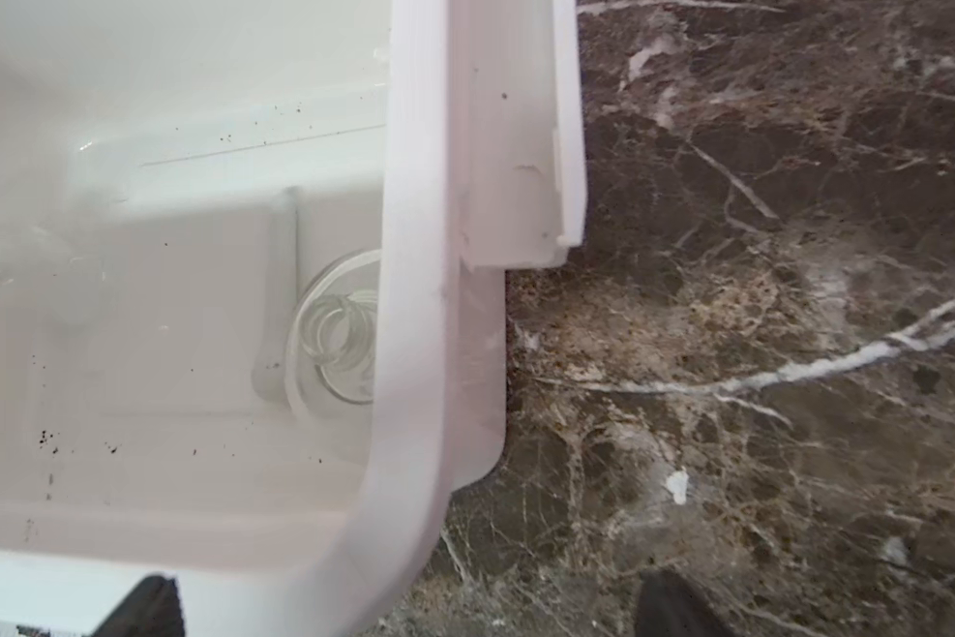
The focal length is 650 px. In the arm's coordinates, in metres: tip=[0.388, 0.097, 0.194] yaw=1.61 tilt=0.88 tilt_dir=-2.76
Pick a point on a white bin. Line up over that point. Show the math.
White bin: at (140, 49)
Where the gripper would land: (425, 598)
Gap right in the image ≈ -0.183 m
Gap up in the image ≈ 0.212 m
Image right, in the arm's axes = (cos(yaw), sin(yaw)) = (cos(1.61), sin(1.61)) = (-0.039, 0.999)
Image up, in the arm's axes = (-sin(yaw), cos(yaw)) = (-0.999, -0.039)
Move = gap right × image right + gap up × image up = -0.183 × (-0.039, 0.999) + 0.212 × (-0.999, -0.039) = (-0.205, -0.191) m
New position = tip + move = (0.388, 0.097) + (-0.205, -0.191) = (0.183, -0.094) m
Length of the move = √((-0.205)² + (-0.191)²) = 0.280 m
Lined up before the move (within 0.02 m)? 0.280 ≥ 0.02, so no
